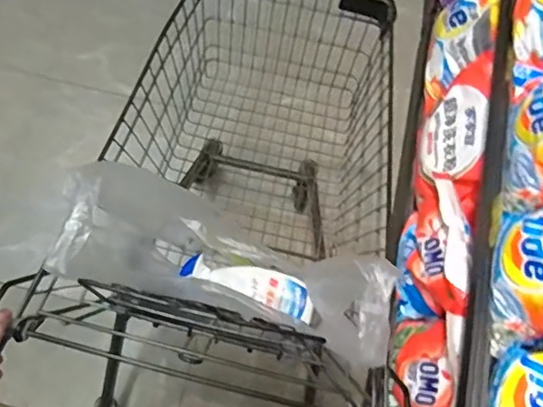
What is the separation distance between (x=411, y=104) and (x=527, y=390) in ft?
3.234

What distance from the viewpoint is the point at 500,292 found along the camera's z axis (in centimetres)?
89.5

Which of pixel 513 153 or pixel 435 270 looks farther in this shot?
pixel 435 270

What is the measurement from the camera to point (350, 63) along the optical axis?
1.063m

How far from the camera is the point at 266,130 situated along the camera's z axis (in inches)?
45.03

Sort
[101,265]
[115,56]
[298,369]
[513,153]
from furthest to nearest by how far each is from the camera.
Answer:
[115,56], [513,153], [101,265], [298,369]

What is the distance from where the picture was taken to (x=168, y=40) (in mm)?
862

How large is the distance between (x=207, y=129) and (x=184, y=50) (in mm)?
204

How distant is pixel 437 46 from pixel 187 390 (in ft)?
3.477

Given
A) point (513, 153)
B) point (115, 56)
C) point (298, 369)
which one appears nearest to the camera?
point (298, 369)

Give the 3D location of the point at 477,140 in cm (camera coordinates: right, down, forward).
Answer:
(43.3, -13.0, 123.8)

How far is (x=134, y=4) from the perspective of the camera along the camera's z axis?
1.874 m

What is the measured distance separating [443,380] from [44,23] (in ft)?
5.172

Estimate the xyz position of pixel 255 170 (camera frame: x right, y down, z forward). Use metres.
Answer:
(-0.034, -0.065, 1.127)

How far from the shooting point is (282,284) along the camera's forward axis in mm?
1002

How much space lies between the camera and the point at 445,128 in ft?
4.310

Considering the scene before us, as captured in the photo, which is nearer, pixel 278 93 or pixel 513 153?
pixel 513 153

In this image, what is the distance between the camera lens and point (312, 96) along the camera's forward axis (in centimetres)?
115.3

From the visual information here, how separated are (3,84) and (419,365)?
1442 mm

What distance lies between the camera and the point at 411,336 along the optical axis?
3.917 feet

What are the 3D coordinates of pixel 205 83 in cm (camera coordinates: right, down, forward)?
(-13.5, -23.9, 114.5)

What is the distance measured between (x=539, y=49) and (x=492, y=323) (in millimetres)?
507
